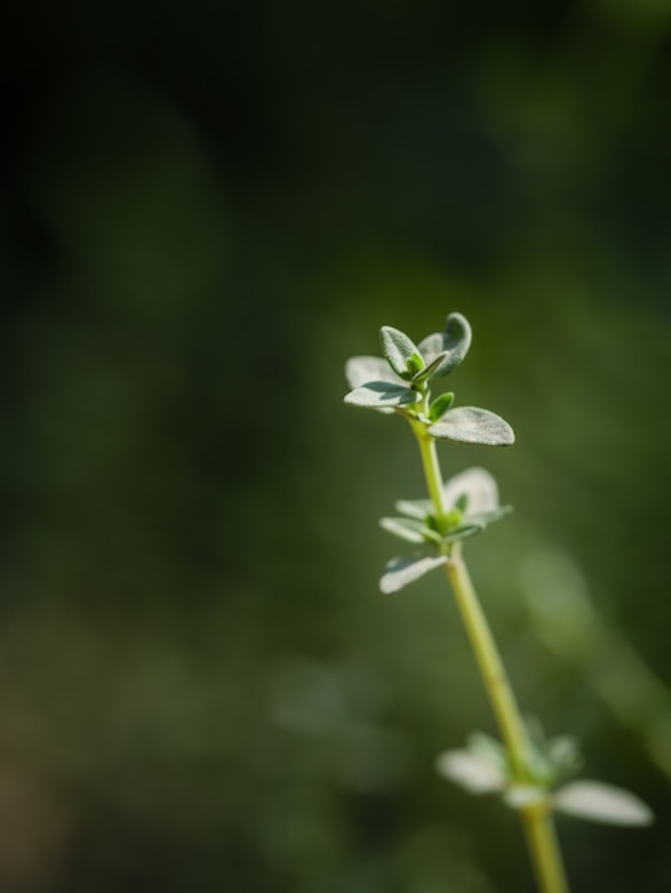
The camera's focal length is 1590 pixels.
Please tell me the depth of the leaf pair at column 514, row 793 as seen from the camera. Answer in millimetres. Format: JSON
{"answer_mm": 99}
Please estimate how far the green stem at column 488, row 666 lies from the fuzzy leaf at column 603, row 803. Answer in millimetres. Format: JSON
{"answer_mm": 17}
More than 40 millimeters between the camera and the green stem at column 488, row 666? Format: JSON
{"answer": true}
